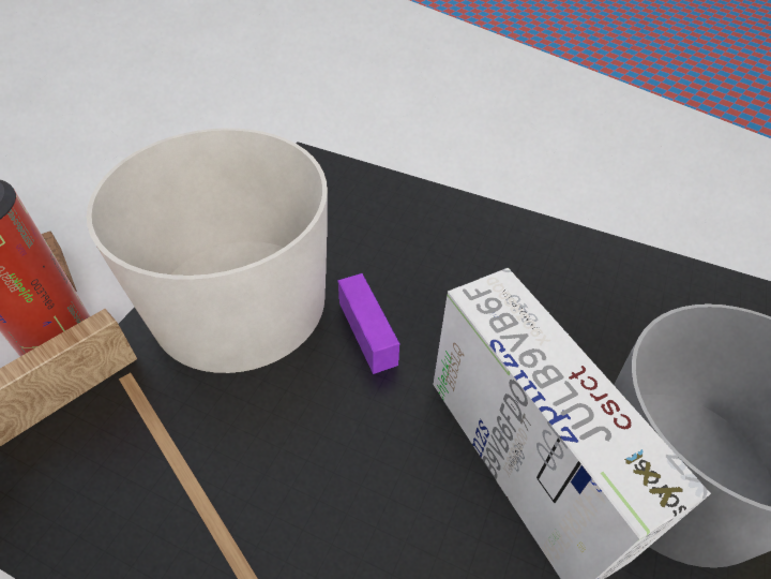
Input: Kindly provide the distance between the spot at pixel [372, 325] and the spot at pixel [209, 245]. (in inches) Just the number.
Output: 6.9
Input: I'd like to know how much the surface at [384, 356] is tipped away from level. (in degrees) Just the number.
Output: 90
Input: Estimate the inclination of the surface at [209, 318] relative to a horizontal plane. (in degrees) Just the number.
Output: 86
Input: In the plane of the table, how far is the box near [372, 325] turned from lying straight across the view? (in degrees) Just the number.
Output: 67
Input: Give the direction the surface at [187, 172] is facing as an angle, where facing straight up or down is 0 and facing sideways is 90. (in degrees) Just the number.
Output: 86
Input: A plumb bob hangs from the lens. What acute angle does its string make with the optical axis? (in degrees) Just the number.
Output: 41
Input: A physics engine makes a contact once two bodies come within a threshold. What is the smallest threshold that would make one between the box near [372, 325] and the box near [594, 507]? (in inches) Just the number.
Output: 1.2
